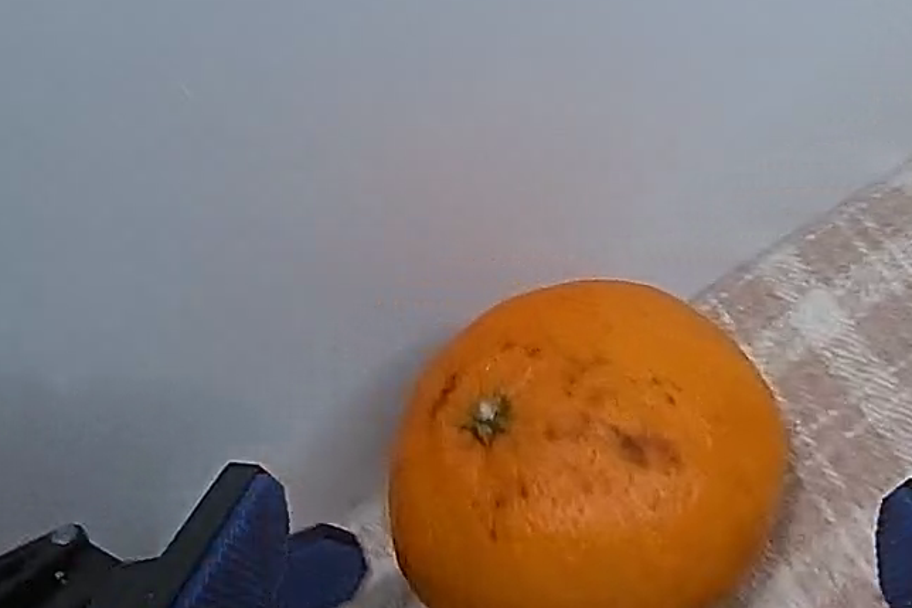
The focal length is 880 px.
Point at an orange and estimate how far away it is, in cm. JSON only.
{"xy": [592, 445], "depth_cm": 12.7}
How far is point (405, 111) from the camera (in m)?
0.160
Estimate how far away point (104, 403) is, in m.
0.180
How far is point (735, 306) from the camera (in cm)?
19.2
